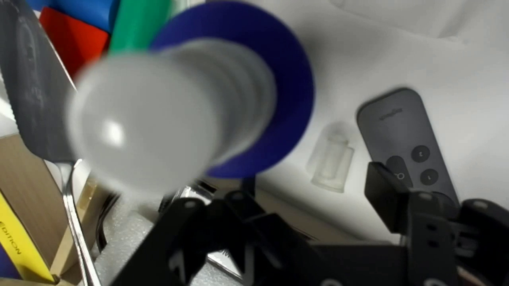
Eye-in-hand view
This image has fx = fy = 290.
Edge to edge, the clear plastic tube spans 1.2 in.
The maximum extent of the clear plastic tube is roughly 1.8 in.
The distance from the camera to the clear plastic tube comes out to 8.9 in.
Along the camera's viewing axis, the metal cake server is 6.2 in out.
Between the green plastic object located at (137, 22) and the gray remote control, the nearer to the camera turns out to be the green plastic object.
